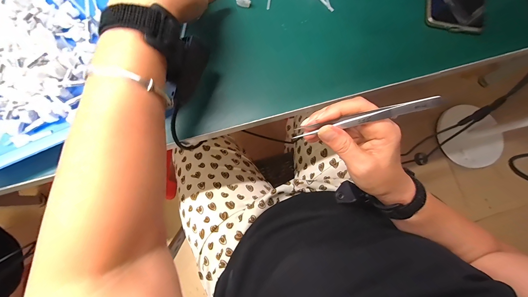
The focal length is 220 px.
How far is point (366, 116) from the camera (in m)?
0.213
